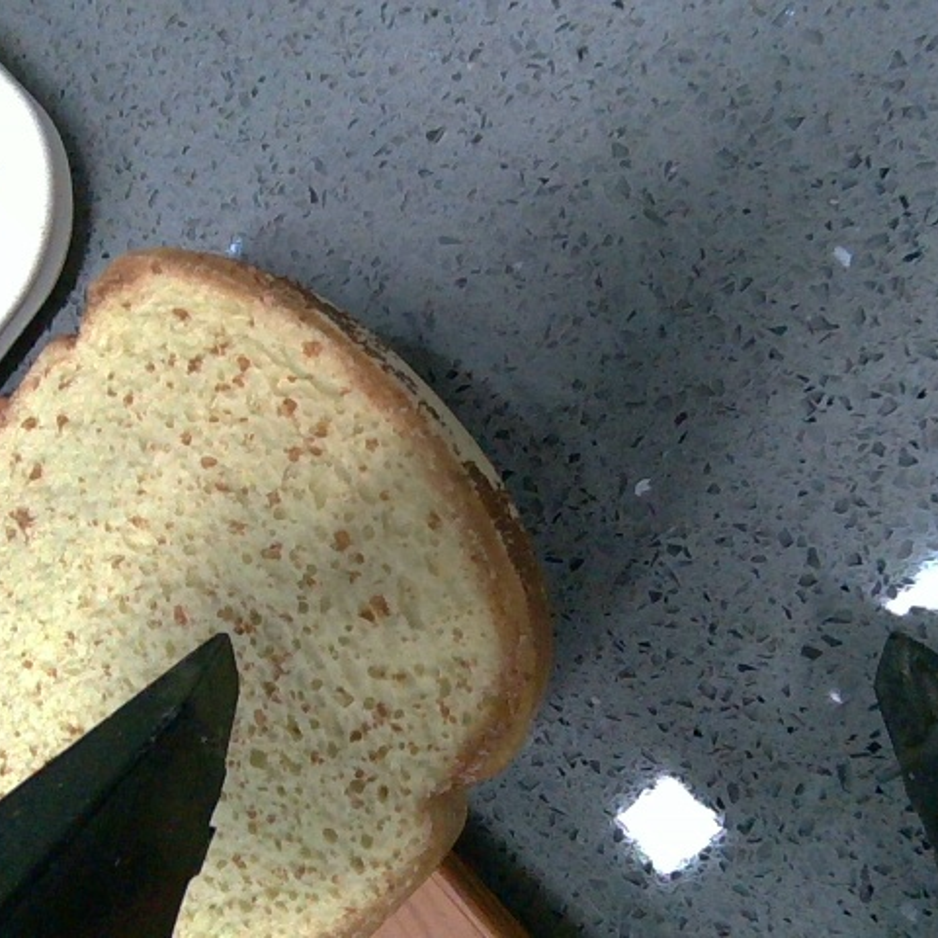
Query: How far does the hand have to reach forward to get level with the slice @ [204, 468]?
Result: 2.9 cm forward.
Query: Tell me which way, left or right, the TCP should go for the wooden tray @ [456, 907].
Result: Left for the wooden tray.
Query: Which way to the slice from the tool tip, left or right?
Result: Left, I think.
